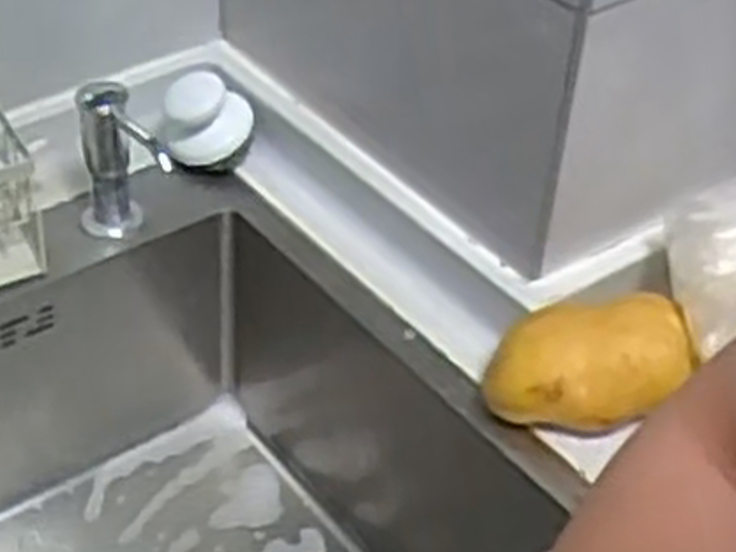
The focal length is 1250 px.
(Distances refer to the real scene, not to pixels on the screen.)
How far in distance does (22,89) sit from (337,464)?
41.4 cm

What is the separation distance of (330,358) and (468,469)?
141mm

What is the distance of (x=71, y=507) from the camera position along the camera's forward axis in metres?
0.948

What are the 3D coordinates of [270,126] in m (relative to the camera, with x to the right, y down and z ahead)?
(-0.073, -0.112, 0.934)

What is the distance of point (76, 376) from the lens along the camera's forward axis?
0.924 metres

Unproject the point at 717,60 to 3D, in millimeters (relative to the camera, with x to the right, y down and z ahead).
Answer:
(206, -131, 817)

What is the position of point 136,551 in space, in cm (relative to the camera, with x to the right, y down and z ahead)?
(-17.3, 20.7, 92.6)

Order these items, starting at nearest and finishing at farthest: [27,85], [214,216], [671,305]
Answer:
[671,305], [214,216], [27,85]

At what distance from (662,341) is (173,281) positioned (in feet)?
1.171

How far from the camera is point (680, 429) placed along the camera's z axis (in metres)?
0.367

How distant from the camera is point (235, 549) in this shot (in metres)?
0.930

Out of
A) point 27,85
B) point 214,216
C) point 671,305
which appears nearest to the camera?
point 671,305

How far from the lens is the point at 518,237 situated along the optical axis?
0.809 metres

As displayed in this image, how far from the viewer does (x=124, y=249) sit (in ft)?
2.875

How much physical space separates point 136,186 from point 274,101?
122mm

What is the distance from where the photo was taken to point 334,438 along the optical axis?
1041 millimetres

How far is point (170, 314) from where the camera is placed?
95.0cm

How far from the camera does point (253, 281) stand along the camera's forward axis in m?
0.977

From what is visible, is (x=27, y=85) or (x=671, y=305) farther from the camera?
(x=27, y=85)

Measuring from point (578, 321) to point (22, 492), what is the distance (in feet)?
1.493

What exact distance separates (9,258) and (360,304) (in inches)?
9.53

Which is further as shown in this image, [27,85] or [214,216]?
[27,85]
